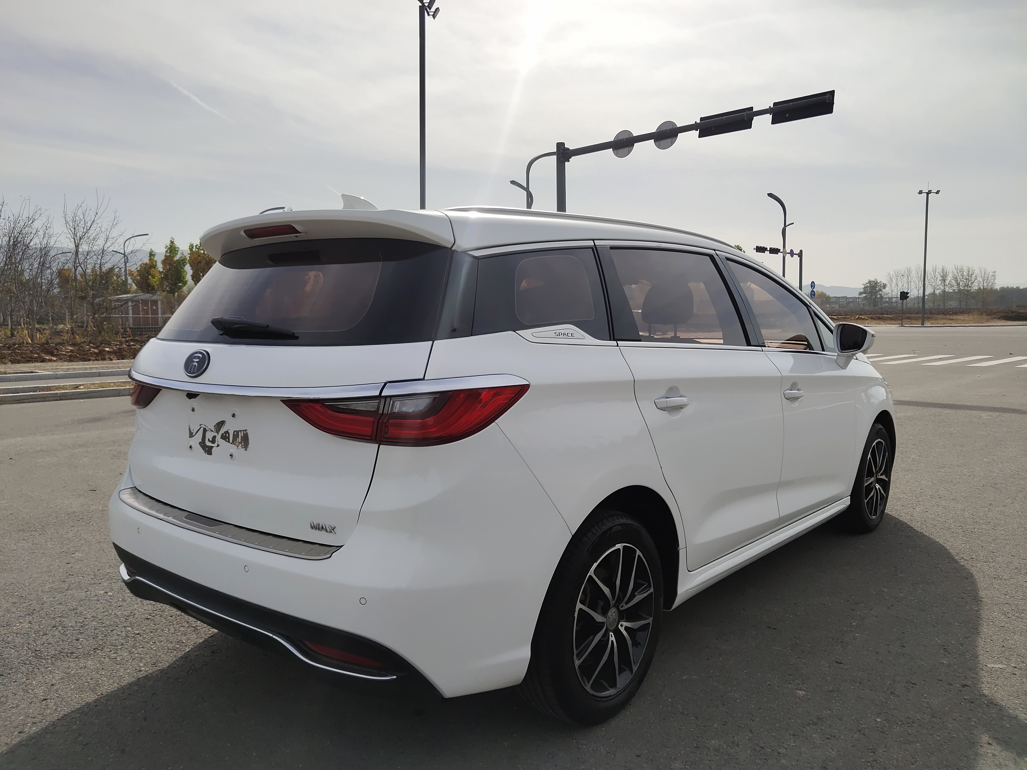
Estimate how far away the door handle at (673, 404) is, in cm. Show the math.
Edge pixels: (654, 404), (689, 402)
Physical size ≈ 11.6 cm
Apparent size = √((689 - 654)² + (404 - 402)²) = 35 px
Focal length ≈ 770 px
Distance = focal length · physical size / apparent size = 770 · 11.6 / 35 = 255.2 cm
